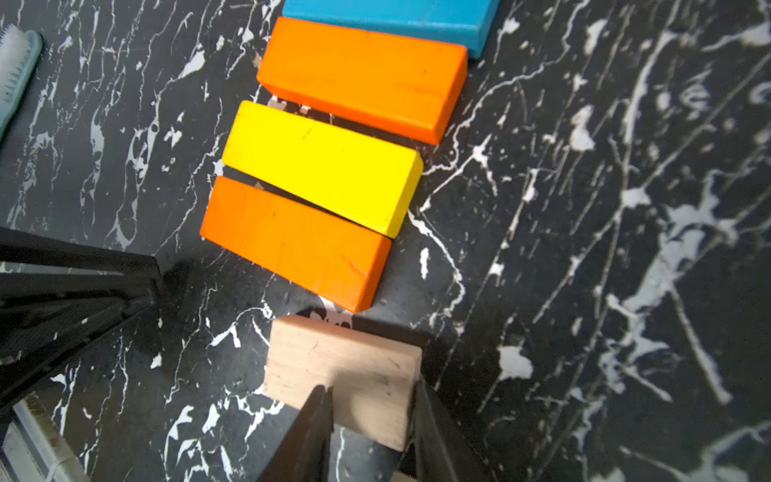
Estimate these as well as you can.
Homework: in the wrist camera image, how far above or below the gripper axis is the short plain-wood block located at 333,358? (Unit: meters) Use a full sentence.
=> According to the wrist camera, the short plain-wood block sits relative to the claw's center line at 0.013 meters up.
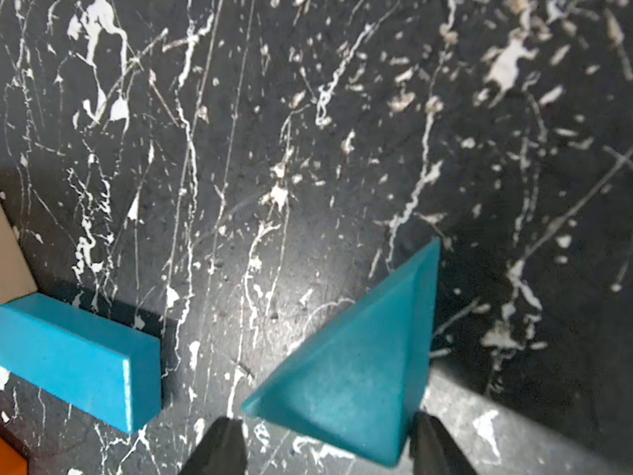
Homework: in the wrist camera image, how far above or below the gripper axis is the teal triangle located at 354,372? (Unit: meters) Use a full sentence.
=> According to the wrist camera, the teal triangle located at 354,372 sits relative to the claw's center line at 0.022 meters up.
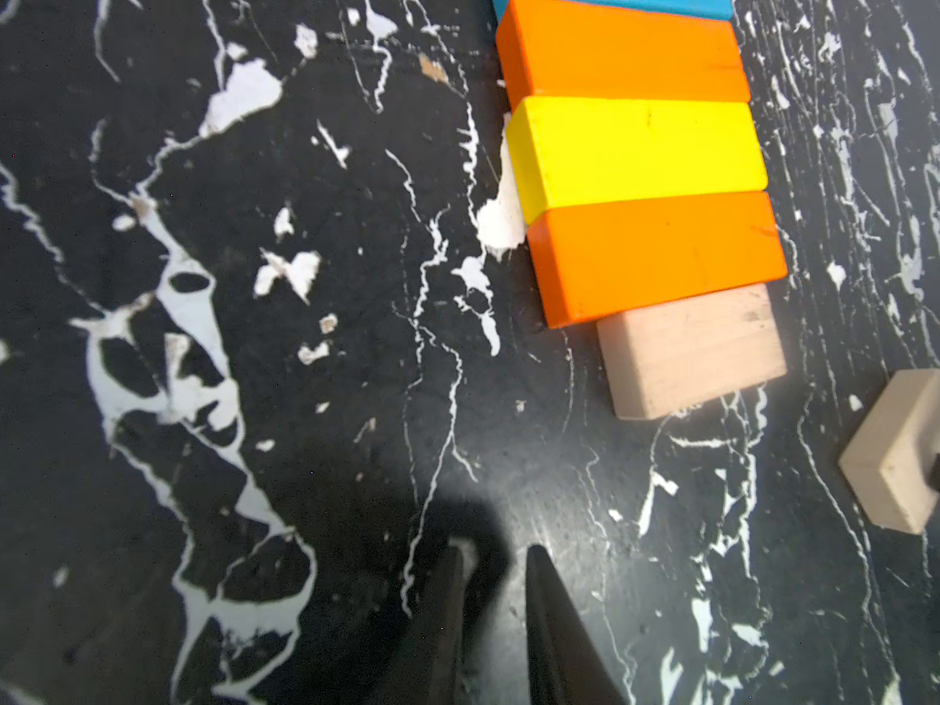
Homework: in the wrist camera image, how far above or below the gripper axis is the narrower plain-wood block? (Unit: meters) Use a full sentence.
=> According to the wrist camera, the narrower plain-wood block sits relative to the claw's center line at 0.034 meters up.
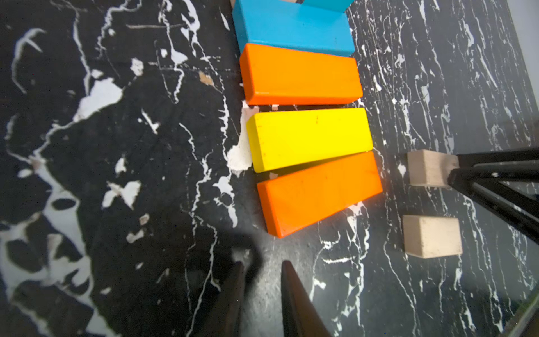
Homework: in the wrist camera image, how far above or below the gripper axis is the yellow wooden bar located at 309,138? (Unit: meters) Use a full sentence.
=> According to the wrist camera, the yellow wooden bar located at 309,138 sits relative to the claw's center line at 0.051 meters up.
